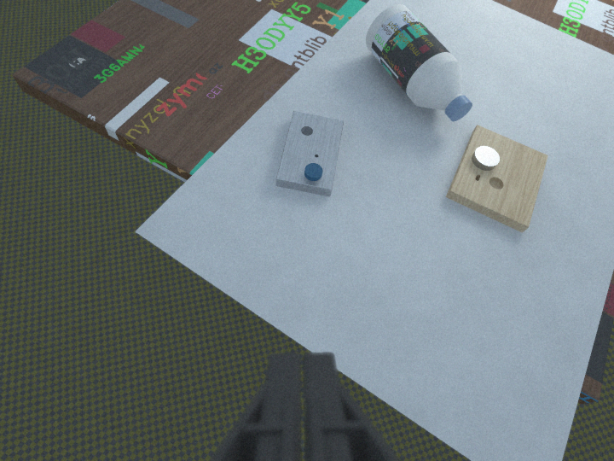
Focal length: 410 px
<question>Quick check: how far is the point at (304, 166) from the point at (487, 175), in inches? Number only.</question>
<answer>9</answer>
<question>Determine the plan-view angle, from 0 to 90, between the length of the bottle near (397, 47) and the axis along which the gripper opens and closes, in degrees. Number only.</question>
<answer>63</answer>
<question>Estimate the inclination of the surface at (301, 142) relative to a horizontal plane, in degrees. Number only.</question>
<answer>0</answer>
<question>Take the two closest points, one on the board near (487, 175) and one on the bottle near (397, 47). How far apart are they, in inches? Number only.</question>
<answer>1</answer>
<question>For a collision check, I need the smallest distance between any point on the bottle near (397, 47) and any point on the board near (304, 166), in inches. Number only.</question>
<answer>4</answer>
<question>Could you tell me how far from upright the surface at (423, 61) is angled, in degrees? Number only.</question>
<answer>52</answer>
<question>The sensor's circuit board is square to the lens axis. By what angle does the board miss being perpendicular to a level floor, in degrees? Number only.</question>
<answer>61</answer>
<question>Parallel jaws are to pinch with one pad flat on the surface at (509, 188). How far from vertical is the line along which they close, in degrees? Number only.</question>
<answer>0</answer>
